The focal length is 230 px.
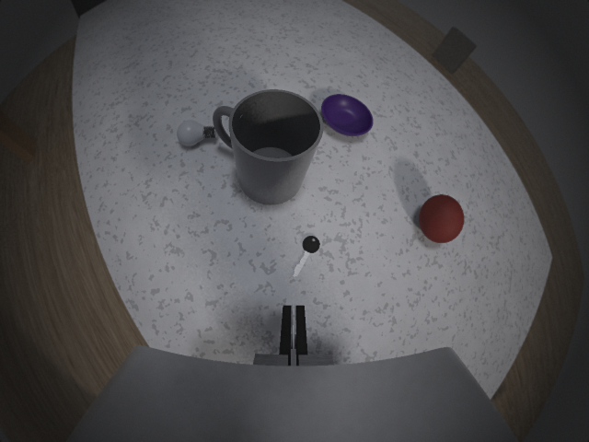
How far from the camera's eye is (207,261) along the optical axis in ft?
0.804

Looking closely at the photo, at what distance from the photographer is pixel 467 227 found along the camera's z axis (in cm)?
31.3

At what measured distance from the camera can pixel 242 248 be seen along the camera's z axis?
255 millimetres

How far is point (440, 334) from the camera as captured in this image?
259 millimetres

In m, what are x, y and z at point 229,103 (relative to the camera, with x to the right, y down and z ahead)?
(-0.098, -0.178, 0.305)

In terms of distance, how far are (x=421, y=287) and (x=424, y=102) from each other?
367 mm

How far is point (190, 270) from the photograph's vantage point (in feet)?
0.785

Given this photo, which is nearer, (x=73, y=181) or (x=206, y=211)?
(x=206, y=211)

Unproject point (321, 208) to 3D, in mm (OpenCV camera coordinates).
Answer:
(34, -15, 281)

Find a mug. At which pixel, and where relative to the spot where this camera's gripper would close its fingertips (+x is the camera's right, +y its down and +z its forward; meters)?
(273, 136), offset (-0.025, -0.166, 0.116)

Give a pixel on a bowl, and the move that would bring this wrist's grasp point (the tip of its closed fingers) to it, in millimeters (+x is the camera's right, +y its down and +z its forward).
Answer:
(347, 115), offset (83, -227, 173)

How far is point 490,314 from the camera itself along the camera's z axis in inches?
10.99

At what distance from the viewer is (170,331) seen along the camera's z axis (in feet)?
0.711

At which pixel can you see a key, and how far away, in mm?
(308, 250), 262 mm

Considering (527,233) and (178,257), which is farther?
(527,233)

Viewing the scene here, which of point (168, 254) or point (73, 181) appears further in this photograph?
point (73, 181)

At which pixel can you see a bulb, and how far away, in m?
(194, 133), 0.254 m

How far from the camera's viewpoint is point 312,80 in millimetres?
341

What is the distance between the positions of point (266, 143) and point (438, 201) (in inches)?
9.16

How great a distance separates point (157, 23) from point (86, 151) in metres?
0.412

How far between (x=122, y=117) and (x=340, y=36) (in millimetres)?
484

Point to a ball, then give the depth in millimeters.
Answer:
(441, 218), 241 millimeters
